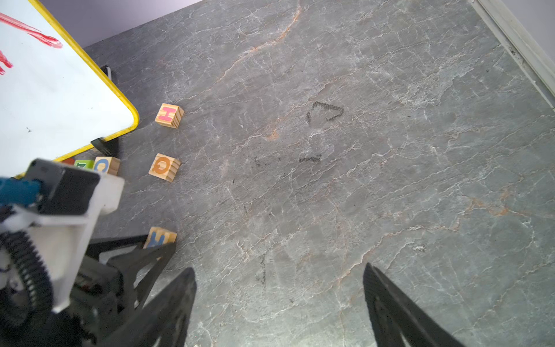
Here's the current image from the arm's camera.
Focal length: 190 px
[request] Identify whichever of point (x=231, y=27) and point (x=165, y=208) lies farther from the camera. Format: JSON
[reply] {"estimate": "point (x=231, y=27)"}
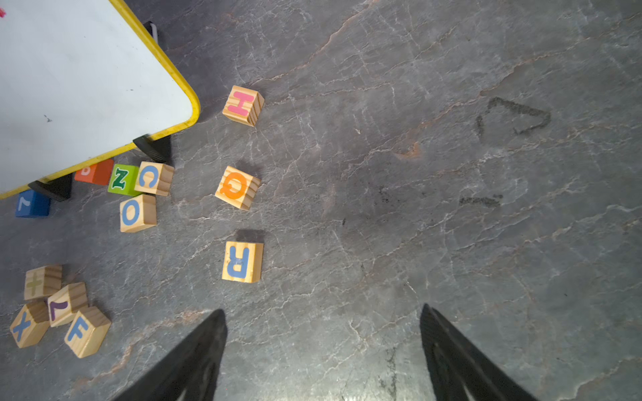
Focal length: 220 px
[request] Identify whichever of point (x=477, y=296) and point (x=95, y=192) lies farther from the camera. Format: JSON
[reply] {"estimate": "point (x=95, y=192)"}
